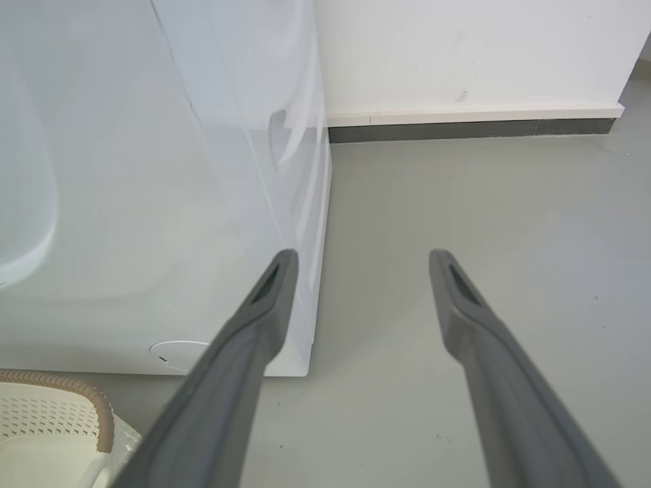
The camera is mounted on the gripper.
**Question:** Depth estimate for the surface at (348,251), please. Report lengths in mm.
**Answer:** Roughly 604mm

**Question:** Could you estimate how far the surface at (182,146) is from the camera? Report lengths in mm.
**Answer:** Roughly 178mm

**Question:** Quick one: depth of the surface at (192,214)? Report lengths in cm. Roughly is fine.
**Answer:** Roughly 22cm

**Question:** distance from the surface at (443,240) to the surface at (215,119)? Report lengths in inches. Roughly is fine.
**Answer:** Roughly 19in

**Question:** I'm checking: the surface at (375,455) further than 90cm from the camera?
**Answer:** No

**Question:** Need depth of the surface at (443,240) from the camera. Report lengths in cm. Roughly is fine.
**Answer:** Roughly 59cm

